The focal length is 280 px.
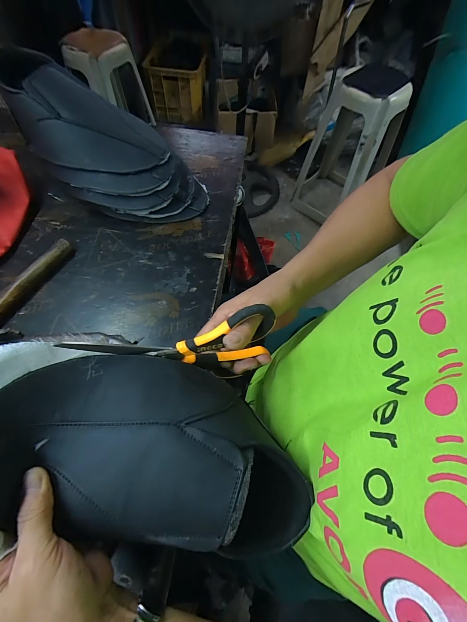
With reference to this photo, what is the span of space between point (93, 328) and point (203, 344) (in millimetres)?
206

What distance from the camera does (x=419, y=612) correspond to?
0.440 ft

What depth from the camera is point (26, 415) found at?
19.4cm

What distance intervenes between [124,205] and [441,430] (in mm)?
474

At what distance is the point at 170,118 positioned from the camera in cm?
208.4

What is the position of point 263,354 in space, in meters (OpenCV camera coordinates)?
(0.032, 0.049, 0.301)

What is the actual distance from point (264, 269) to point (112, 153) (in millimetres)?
516

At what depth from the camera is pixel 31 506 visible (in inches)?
7.09

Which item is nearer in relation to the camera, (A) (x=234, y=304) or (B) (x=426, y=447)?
(B) (x=426, y=447)

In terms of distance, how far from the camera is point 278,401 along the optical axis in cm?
30.2

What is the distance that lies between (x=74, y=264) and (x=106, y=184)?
0.134 meters

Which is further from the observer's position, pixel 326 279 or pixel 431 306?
pixel 326 279

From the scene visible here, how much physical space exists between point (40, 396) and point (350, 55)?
72.12 inches

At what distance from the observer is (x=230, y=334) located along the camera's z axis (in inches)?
9.52

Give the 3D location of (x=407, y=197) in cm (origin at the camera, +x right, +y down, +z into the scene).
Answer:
(17.3, -11.2, 28.9)

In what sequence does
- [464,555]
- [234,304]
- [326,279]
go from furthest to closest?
[326,279]
[234,304]
[464,555]

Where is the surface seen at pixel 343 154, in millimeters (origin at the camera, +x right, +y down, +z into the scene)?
(624, -885, 1663)

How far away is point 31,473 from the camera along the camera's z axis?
191 mm

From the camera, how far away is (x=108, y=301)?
1.290 feet

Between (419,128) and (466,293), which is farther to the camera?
(419,128)

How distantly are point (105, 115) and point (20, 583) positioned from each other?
1.826 feet

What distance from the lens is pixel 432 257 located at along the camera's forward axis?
199 mm

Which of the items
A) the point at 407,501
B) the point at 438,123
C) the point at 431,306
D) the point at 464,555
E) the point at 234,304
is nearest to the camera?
the point at 464,555
